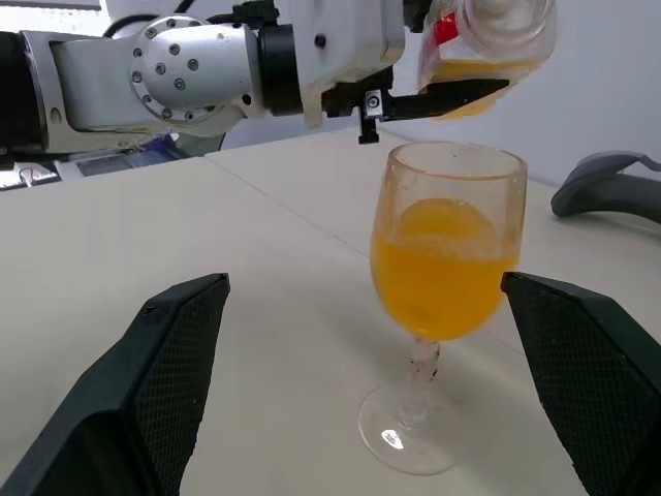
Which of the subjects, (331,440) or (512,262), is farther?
(331,440)

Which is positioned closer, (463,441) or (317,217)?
(463,441)

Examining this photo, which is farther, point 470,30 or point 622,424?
point 470,30

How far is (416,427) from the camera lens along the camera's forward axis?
9.94 inches

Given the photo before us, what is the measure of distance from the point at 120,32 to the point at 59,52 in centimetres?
3.3

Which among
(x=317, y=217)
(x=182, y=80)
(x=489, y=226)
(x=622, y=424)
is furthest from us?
(x=317, y=217)

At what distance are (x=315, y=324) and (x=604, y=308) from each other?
272mm

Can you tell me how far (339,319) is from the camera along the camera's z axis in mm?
340

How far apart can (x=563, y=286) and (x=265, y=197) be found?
506mm

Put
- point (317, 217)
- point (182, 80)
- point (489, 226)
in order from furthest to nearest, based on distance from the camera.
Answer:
point (317, 217) > point (182, 80) > point (489, 226)

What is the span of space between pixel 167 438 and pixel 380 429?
0.690 feet

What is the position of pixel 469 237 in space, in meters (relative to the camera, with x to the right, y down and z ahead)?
(0.059, -0.004, 0.163)

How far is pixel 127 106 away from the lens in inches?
8.82

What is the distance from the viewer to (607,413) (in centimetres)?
6.6

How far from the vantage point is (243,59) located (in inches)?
8.49

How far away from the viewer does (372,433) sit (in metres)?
0.248

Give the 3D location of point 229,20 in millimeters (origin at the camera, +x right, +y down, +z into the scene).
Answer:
(-52, -129, 231)

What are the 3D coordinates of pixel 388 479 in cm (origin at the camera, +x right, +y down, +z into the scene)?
(3.7, 12.9, 22.4)

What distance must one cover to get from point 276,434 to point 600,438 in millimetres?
209

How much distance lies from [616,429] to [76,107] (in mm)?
261

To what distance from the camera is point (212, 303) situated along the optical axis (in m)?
0.091

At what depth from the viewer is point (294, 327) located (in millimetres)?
330

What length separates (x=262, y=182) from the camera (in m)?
0.623
